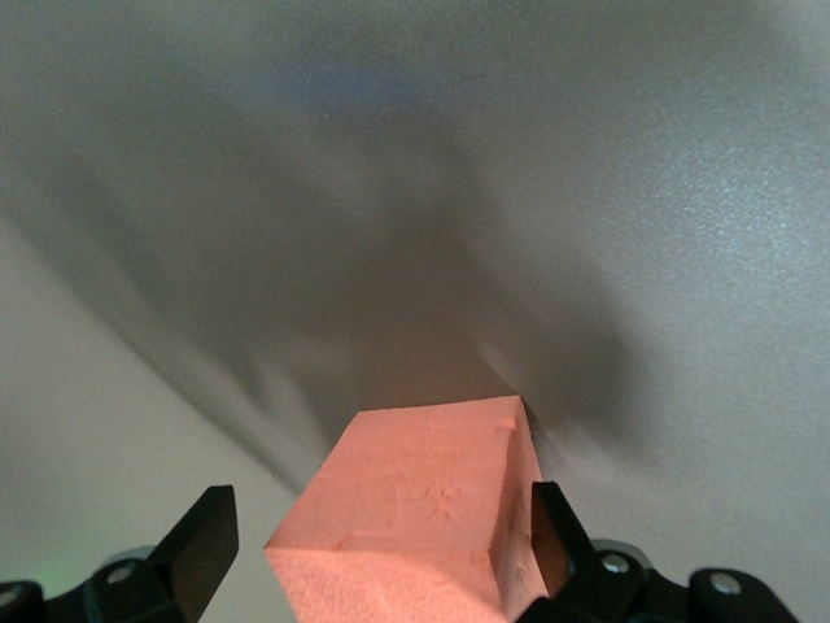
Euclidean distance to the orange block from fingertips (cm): 5
